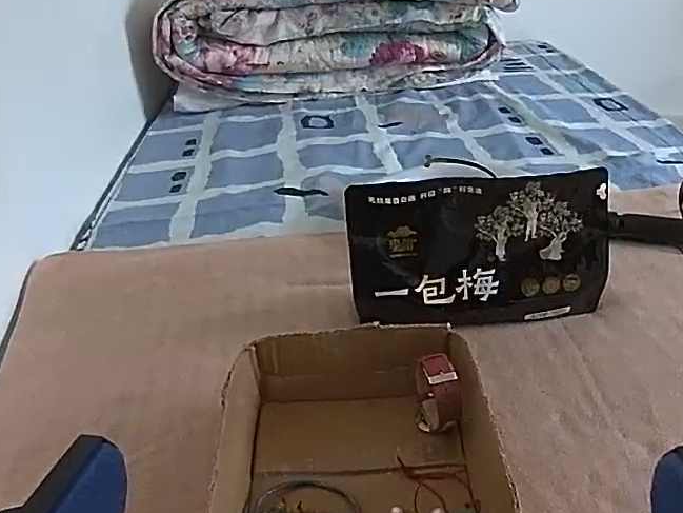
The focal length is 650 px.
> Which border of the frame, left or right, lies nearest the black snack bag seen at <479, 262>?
right
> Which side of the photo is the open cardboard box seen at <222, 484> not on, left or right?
right
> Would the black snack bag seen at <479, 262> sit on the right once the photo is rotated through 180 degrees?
no
